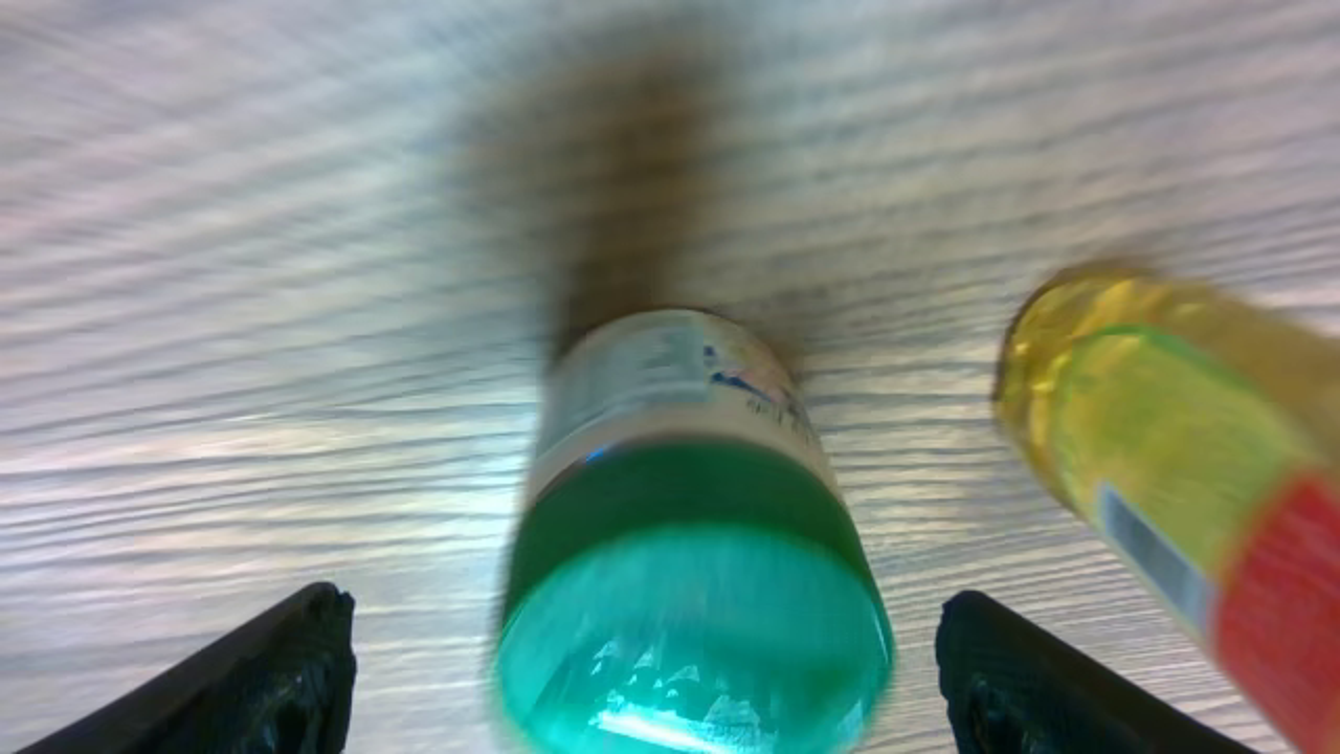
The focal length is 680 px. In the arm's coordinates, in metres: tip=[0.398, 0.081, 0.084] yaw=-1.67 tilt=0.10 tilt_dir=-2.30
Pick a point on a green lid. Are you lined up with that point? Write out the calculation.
Green lid: pixel (696, 639)
Spot straight below the gripper: (660, 605)
Error right in the picture ≈ 0.005 m
Error up in the picture ≈ -0.006 m
Picture right, in the arm's axes = (cos(yaw), sin(yaw)) = (cos(-1.67), sin(-1.67)) = (-0.099, -0.995)
Picture up, in the arm's axes = (-sin(yaw), cos(yaw)) = (0.995, -0.099)
Move = error right · picture right + error up · picture up = 0.005 · (-0.099, -0.995) + (-0.006) · (0.995, -0.099) = (-0.006, -0.004) m
Target = tip + move = (0.398, 0.081) + (-0.006, -0.004) = (0.392, 0.077) m
Length of the move = √((-0.006)² + (-0.004)²) = 0.007 m
Lined up (within 0.02 m)? 0.007 < 0.02, so yes
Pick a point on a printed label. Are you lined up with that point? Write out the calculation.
Printed label: pixel (666, 375)
Spot straight below the gripper: (660, 605)
Error right in the picture ≈ 0.004 m
Error up in the picture ≈ 0.012 m
Picture right, in the arm's axes = (cos(yaw), sin(yaw)) = (cos(-1.67), sin(-1.67)) = (-0.099, -0.995)
Picture up, in the arm's axes = (-sin(yaw), cos(yaw)) = (0.995, -0.099)
Move = error right · picture right + error up · picture up = 0.004 · (-0.099, -0.995) + 0.012 · (0.995, -0.099) = (0.012, -0.005) m
Target = tip + move = (0.398, 0.081) + (0.012, -0.005) = (0.410, 0.076) m
Length of the move = √(0.012² + (-0.005)²) = 0.013 m
Lined up (within 0.02 m)? 0.013 < 0.02, so yes
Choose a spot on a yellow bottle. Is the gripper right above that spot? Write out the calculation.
Yellow bottle: pixel (1169, 390)
Spot straight below the gripper: (660, 605)
Error right in the picture ≈ 0.101 m
Error up in the picture ≈ 0.011 m
Picture right, in the arm's axes = (cos(yaw), sin(yaw)) = (cos(-1.67), sin(-1.67)) = (-0.099, -0.995)
Picture up, in the arm's axes = (-sin(yaw), cos(yaw)) = (0.995, -0.099)
Move = error right · picture right + error up · picture up = 0.101 · (-0.099, -0.995) + 0.011 · (0.995, -0.099) = (0.001, -0.102) m
Target = tip + move = (0.398, 0.081) + (0.001, -0.102) = (0.399, -0.021) m
Length of the move = √(0.001² + (-0.102)²) = 0.102 m
Lined up (within 0.02 m)? 0.102 ≥ 0.02, so no
